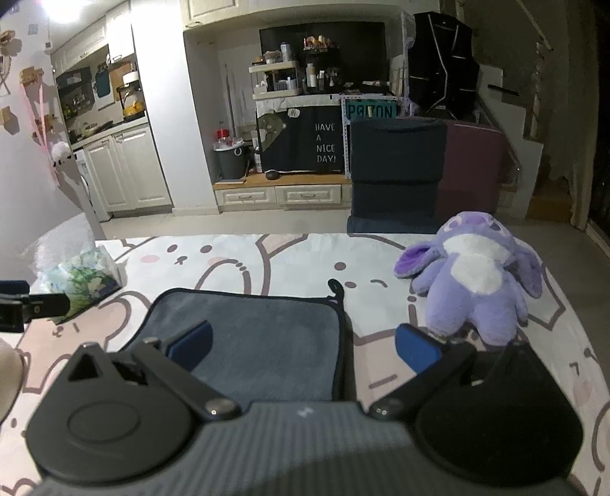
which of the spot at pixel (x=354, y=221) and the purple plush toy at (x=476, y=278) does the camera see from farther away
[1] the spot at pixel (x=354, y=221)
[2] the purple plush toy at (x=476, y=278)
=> 1
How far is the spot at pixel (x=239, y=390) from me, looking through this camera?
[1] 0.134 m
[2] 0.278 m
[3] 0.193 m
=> 2
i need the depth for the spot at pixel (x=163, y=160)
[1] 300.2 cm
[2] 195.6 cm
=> 2
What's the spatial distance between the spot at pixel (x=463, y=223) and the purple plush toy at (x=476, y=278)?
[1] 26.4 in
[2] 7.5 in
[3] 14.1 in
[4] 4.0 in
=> 4
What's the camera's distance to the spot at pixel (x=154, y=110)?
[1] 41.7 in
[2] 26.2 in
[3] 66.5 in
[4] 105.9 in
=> 3
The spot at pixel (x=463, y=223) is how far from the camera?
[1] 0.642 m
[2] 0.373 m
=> 2
